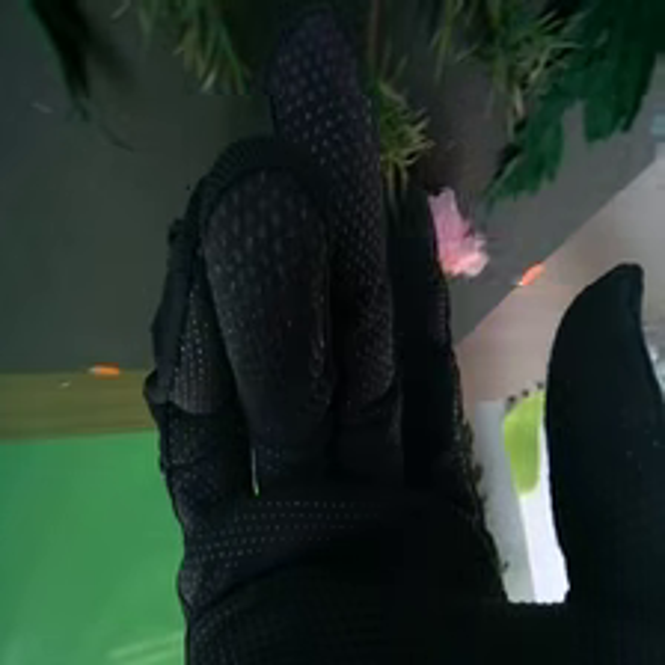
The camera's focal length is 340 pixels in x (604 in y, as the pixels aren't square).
> Between pixel (417, 40) and pixel (547, 96), which is at greater depth?
Pixel (547, 96)
> Give the depth of pixel (250, 66) relative to the camera.
11.7 centimeters
> Can you tell me whether pixel (574, 69) or pixel (78, 535) is closer to the camera?
Pixel (574, 69)
> what's the real distance pixel (417, 40) to pixel (547, 96)
6.4 centimeters
